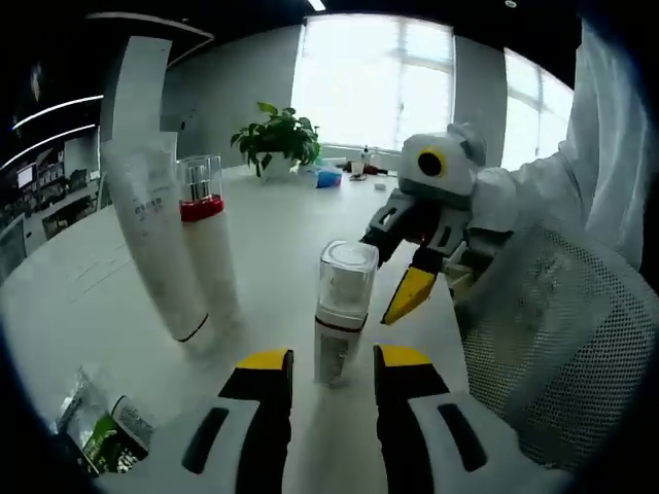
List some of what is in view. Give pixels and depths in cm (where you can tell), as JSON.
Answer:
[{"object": "potted plant", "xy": [276, 139], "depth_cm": 78.5}, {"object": "tall white tube", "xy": [154, 247], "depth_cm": 10.4}, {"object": "grey mesh chair", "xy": [546, 340]}, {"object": "red collar", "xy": [203, 209], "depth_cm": 14.2}, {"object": "small white pump bottle", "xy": [340, 319], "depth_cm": 10.9}]

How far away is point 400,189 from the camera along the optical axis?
0.722 ft

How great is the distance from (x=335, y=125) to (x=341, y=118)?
100mm

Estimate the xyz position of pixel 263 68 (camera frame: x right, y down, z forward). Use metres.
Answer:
(-0.863, -2.185, 1.889)

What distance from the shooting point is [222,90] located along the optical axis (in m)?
2.052

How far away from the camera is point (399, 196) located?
0.216 meters

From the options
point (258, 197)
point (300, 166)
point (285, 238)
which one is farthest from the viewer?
point (300, 166)

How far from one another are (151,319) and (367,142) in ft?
7.868

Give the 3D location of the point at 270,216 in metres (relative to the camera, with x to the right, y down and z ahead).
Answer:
(-0.147, -0.072, 0.488)

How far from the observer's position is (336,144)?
2.239m

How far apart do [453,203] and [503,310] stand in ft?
0.433

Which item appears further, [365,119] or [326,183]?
[365,119]

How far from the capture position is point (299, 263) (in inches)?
12.68

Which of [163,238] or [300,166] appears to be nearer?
[163,238]

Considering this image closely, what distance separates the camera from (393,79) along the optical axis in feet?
5.794

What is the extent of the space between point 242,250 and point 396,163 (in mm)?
2191

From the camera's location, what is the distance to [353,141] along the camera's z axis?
219.0cm

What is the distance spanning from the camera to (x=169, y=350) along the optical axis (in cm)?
15.2
